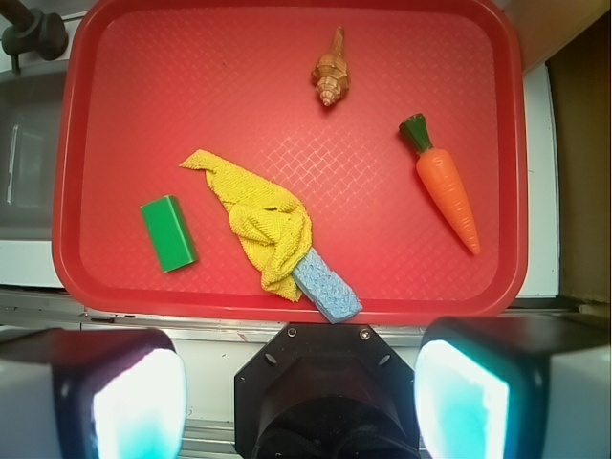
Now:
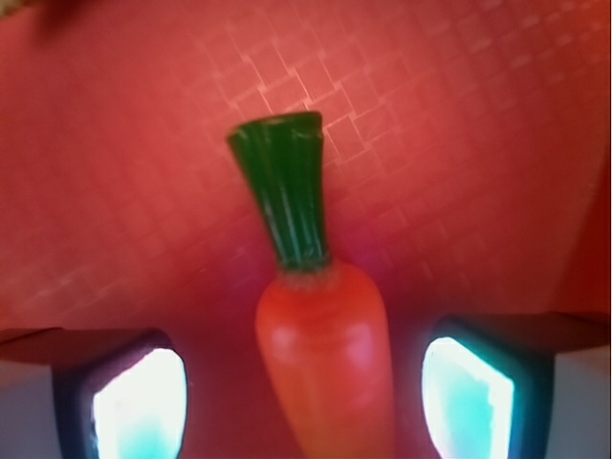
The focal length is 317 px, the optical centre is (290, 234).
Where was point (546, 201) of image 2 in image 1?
[481, 127]
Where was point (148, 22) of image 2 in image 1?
[355, 107]
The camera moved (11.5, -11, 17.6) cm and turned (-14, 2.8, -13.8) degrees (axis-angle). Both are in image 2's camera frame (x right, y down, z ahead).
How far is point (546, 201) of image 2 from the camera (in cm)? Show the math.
Same point in image 1: (481, 127)
Lens distortion: too large to triangulate
Depth by eye: about 8.3 cm
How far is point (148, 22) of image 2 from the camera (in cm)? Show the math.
Same point in image 1: (355, 107)
Lens distortion: too large to triangulate
Depth by eye: about 7.5 cm
